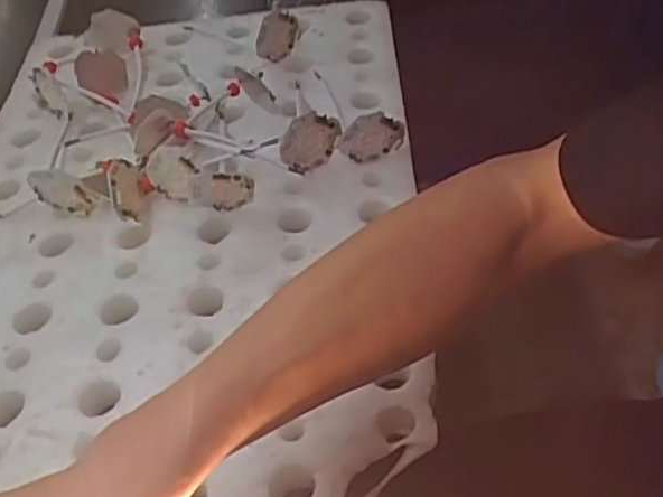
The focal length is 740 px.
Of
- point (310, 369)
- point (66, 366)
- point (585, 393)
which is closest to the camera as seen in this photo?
point (310, 369)

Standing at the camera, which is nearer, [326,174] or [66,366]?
[66,366]

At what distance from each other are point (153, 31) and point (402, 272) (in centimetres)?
43.8

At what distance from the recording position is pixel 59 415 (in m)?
0.458

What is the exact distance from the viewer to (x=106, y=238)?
0.549 meters

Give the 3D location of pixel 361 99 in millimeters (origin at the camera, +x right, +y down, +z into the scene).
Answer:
(26, -131, 648)

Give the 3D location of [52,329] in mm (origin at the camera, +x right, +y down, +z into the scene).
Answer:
(-187, 54, 499)

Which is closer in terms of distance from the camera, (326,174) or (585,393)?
(326,174)

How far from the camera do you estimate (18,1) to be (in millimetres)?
877

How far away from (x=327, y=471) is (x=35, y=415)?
0.185 m

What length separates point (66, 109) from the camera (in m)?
0.628

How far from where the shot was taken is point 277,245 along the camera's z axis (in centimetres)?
53.4

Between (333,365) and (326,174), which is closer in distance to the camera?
(333,365)

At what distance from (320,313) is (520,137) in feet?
3.026

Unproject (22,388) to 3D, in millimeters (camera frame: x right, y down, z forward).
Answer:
(-194, 88, 470)

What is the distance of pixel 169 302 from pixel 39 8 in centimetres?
50.0

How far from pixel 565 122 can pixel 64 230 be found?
88.9 centimetres

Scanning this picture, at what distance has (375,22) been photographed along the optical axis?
0.761 meters

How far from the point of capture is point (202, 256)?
528 mm

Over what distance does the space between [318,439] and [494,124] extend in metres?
0.802

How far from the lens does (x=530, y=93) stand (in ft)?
3.652

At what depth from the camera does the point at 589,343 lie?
1330mm

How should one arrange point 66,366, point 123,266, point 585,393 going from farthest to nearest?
point 585,393 → point 123,266 → point 66,366
